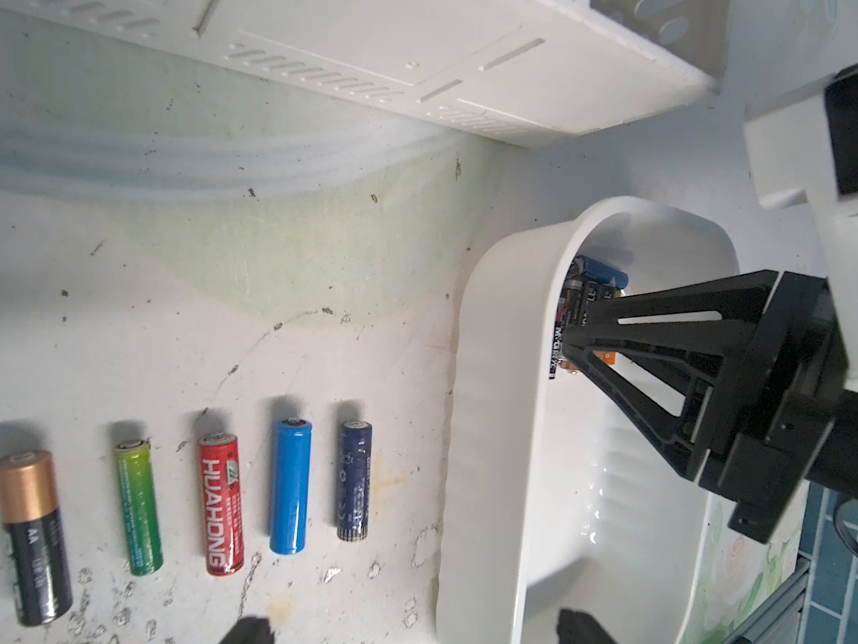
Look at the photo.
### The gripper needs to line up with the batteries seen at column 220, row 503; what side-to-side move does that take? A rough figure will do.
Left: 69 mm.

### Ignoring left-right and up-down, how far ahead of the fingers along the gripper's pointing direction is the batteries seen at column 220, row 503? A rough figure will do.
63 mm.

